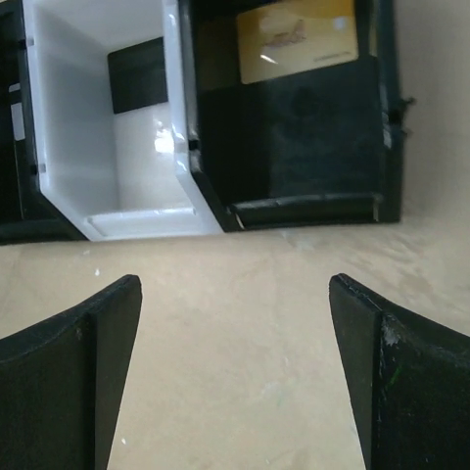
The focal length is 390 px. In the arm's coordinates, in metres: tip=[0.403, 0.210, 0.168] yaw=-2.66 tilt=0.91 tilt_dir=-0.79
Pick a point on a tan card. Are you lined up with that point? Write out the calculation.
Tan card: pixel (286, 36)
Where the gripper would land if it went straight down: (306, 253)
Gap right in the image ≈ -0.014 m
Gap up in the image ≈ 0.161 m
Image right, in the arm's axes = (cos(yaw), sin(yaw)) = (cos(-2.66), sin(-2.66)) = (-0.886, -0.463)
Image up, in the arm's axes = (-sin(yaw), cos(yaw)) = (0.463, -0.886)
Move = gap right × image right + gap up × image up = -0.014 × (-0.886, -0.463) + 0.161 × (0.463, -0.886) = (0.087, -0.136) m
Target = tip + move = (0.403, 0.210) + (0.087, -0.136) = (0.490, 0.074) m
Length of the move = √(0.087² + (-0.136)²) = 0.161 m
Lined up (within 0.02 m)? 0.161 ≥ 0.02, so no
